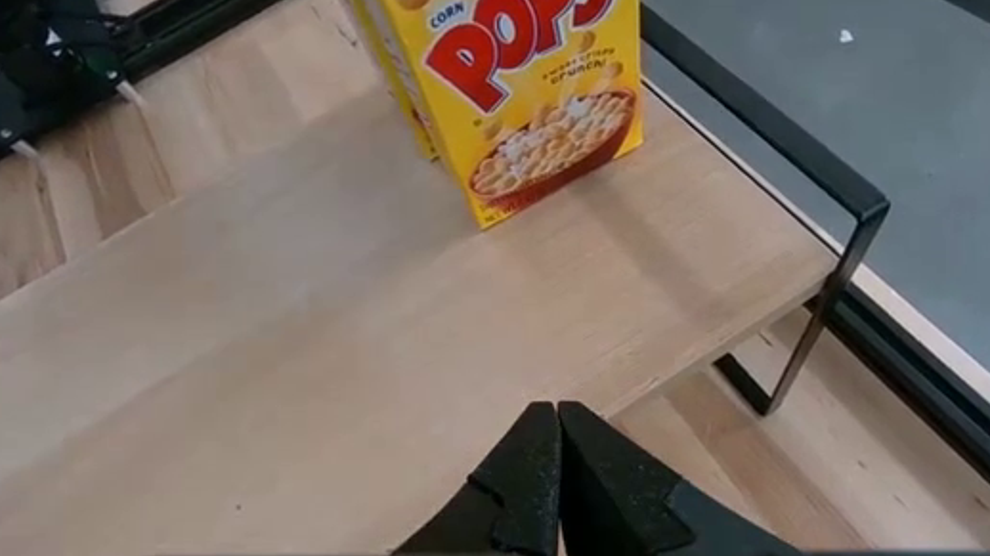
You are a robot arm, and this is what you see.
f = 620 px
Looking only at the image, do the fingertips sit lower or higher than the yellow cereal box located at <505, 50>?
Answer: lower
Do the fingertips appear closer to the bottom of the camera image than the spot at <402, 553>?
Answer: no
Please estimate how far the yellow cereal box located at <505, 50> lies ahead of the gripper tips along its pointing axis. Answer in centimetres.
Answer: 10.2
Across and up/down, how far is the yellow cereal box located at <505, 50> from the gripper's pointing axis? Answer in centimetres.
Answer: left 0.9 / up 6.6
